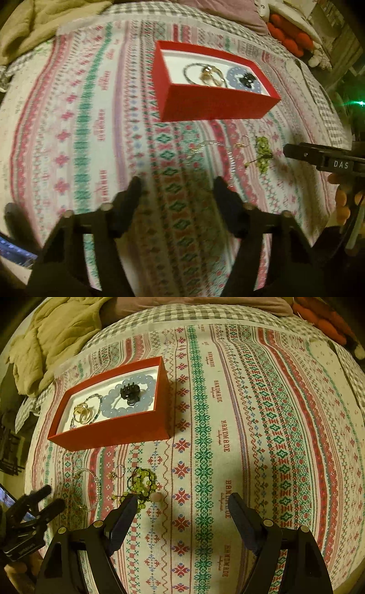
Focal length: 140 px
Between the point at x=249, y=209 and the red box at pixel x=214, y=105, the lens is nearest to the point at x=249, y=209.
The camera is separated from the point at x=181, y=105 by 13.8 cm.
Between the point at x=249, y=209 and the red box at pixel x=214, y=105, the distance is 11.5 cm.
The point at x=228, y=257 lies at roughly 10.9 cm from the camera.
